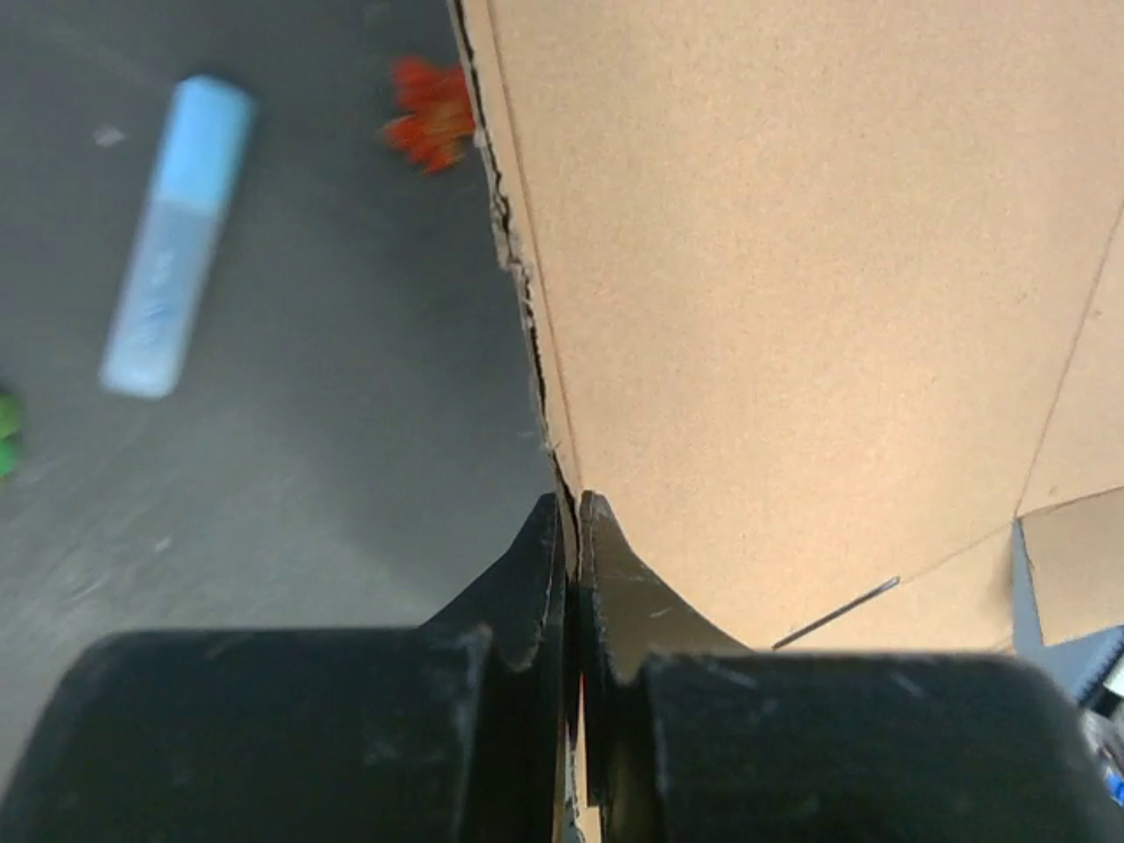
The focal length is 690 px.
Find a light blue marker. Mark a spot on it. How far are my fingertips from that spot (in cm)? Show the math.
Where the fingertips would meet: pixel (575, 511), depth: about 14.9 cm
Light blue marker: pixel (172, 264), depth: about 26.0 cm
Ahead = object depth - fingertip depth = 26.0 - 14.9 = 11.1 cm
Right of the fingertips: about -15.3 cm
Down from the fingertips: about -8.0 cm
Total distance = sqrt(ahead^2 + right^2 + down^2) = sqrt(11.1^2 + (-15.3)^2 + (-8.0)^2) = 20.5 cm
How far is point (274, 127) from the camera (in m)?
0.266
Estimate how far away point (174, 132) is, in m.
0.244
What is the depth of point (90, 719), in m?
0.032
